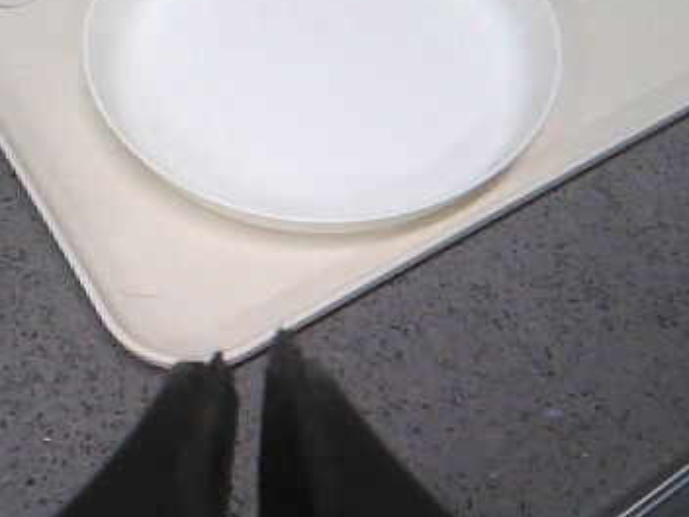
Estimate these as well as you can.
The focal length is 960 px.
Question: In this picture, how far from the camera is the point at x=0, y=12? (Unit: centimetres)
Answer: The depth is 39 centimetres.

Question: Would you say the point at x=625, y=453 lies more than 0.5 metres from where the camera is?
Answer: Nope.

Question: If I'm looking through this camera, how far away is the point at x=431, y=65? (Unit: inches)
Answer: Roughly 15 inches from the viewpoint.

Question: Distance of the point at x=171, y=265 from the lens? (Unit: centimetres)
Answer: 33 centimetres or so.

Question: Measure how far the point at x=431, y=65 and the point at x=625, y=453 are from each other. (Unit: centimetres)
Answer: That's roughly 16 centimetres.

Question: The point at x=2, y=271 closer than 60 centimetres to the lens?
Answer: Yep.

